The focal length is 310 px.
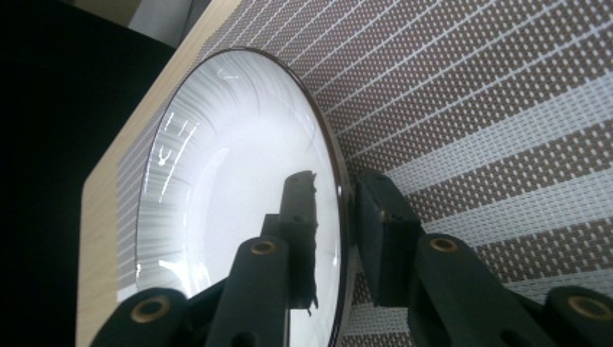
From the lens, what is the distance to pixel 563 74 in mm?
86

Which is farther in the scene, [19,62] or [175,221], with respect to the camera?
[19,62]

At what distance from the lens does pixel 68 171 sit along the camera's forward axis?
3.914ft

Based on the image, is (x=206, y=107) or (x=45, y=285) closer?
(x=206, y=107)

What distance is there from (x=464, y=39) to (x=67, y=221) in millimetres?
1466

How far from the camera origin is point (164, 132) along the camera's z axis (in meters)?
0.209

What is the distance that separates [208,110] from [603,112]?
0.580 ft

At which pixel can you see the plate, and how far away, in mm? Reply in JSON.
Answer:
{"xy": [230, 180], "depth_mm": 192}

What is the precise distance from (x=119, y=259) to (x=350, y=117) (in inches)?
12.79

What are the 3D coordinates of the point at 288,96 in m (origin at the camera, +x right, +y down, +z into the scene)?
(-0.008, -0.038, 0.151)

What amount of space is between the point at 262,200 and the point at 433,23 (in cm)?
11.3

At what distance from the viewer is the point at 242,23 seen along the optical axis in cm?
21.0

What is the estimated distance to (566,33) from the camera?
87 mm

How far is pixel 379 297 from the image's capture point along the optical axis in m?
0.077

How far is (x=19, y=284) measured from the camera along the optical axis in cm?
108.4

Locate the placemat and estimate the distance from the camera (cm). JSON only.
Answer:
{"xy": [492, 109], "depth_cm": 9.8}

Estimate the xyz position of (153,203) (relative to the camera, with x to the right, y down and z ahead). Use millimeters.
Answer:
(-106, 20, 220)

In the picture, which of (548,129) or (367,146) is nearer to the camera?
(548,129)

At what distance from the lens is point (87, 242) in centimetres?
45.1
